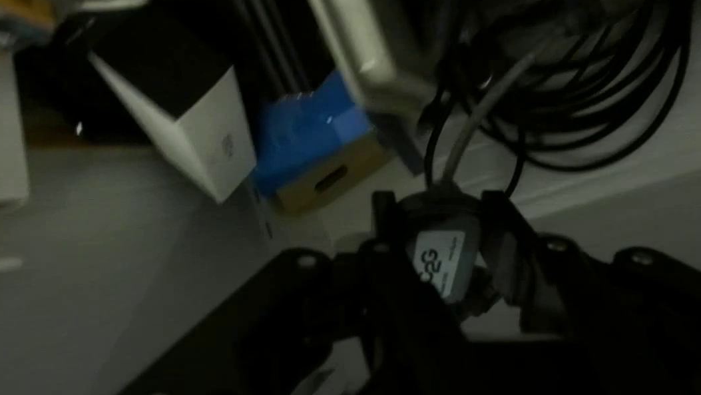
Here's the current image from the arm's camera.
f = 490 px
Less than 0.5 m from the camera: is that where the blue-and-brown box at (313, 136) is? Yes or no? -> yes
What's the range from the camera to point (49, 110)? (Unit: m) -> 0.342
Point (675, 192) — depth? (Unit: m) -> 0.400
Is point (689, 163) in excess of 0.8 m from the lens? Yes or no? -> no
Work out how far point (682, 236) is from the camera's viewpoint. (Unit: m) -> 0.410
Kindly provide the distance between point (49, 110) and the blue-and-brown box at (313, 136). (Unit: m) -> 0.183
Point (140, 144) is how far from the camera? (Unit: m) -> 0.383
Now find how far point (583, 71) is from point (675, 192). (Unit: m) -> 0.130
